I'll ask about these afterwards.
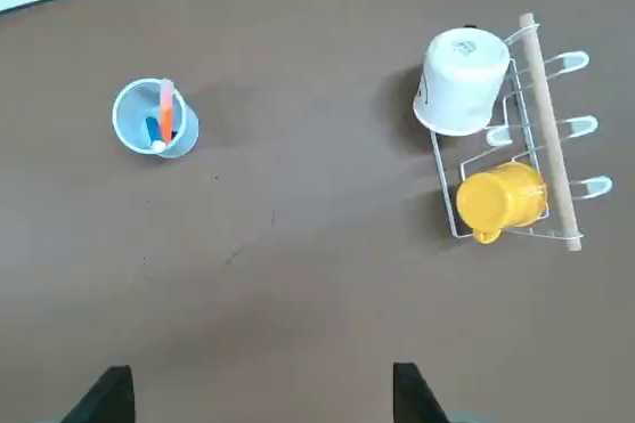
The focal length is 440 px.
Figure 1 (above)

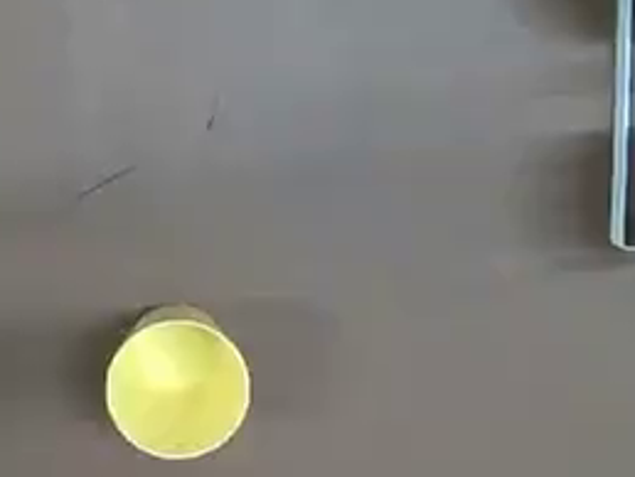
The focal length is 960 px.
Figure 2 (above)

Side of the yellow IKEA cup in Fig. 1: right.
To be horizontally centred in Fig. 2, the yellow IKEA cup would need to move right.
